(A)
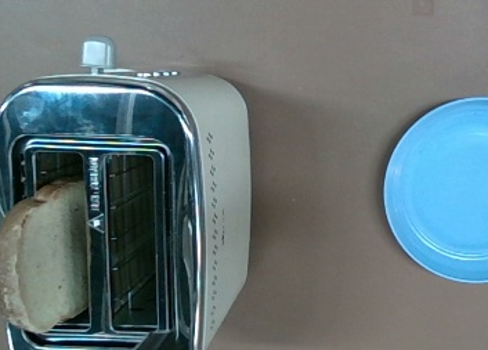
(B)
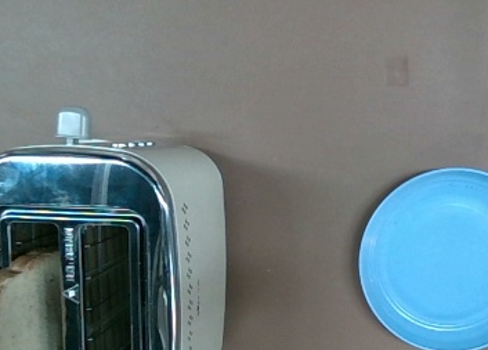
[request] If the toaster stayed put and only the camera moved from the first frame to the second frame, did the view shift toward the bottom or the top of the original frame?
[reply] The top
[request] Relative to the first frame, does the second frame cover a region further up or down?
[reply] Up
